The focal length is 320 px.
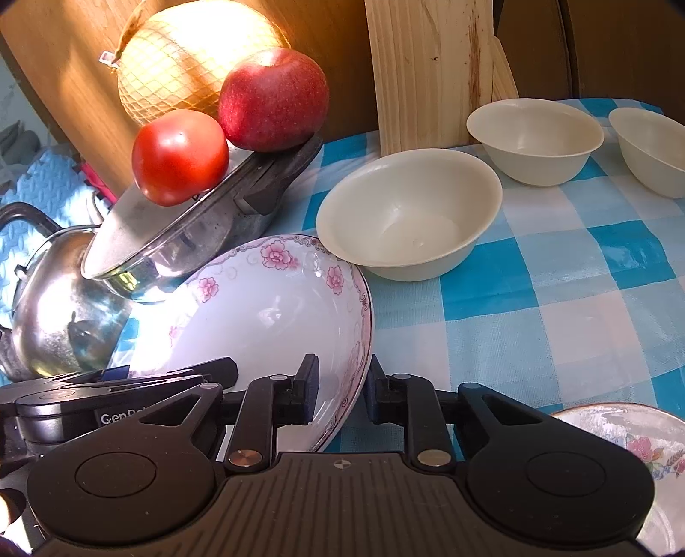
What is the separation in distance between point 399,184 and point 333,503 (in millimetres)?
216

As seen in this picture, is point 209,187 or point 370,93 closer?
point 209,187

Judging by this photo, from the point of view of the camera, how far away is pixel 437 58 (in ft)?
0.720

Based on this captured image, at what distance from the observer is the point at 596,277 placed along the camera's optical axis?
149mm

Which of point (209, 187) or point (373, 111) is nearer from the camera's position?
point (209, 187)

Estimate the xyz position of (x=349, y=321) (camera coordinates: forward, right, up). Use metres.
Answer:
(0.167, 0.005, -0.017)

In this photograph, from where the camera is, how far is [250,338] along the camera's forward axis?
0.673 feet

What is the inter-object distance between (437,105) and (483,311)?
0.205m

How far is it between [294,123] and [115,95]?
15.15 inches

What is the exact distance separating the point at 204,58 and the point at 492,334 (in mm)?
280

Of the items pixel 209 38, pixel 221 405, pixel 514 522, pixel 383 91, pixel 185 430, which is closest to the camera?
pixel 514 522

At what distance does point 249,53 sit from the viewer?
0.207 metres

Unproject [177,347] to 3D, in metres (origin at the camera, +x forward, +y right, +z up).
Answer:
(0.204, -0.116, -0.041)

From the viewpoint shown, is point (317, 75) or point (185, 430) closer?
point (185, 430)

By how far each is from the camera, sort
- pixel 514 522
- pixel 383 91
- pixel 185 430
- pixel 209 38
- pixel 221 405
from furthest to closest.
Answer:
1. pixel 383 91
2. pixel 209 38
3. pixel 221 405
4. pixel 185 430
5. pixel 514 522

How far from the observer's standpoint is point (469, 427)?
75 millimetres

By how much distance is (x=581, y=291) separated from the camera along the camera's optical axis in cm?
14.9

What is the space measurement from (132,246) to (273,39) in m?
0.219

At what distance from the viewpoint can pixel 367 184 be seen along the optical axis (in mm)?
224

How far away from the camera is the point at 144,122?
21.9 cm

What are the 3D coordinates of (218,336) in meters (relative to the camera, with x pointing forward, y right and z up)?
(0.210, -0.085, -0.032)

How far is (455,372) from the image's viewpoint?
154mm

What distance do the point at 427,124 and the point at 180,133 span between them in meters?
0.222
